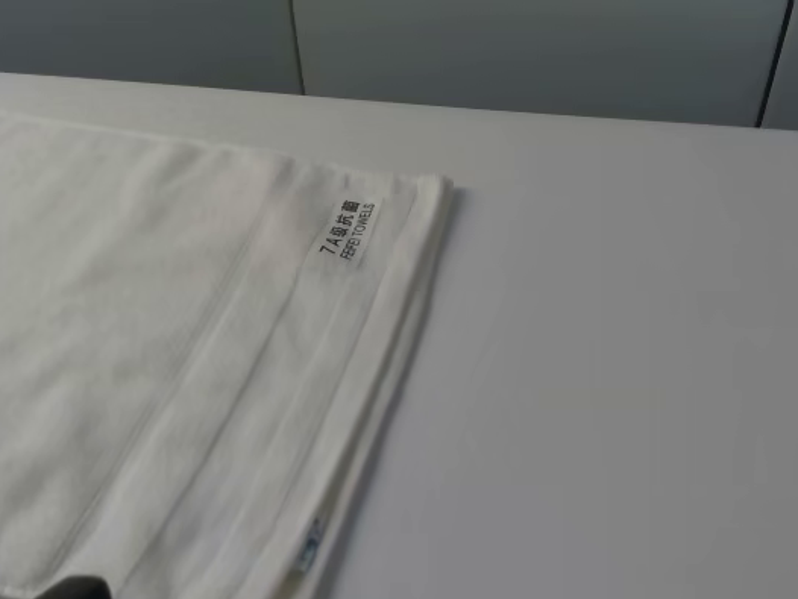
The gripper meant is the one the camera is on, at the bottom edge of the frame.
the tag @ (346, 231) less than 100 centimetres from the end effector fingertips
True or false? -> True
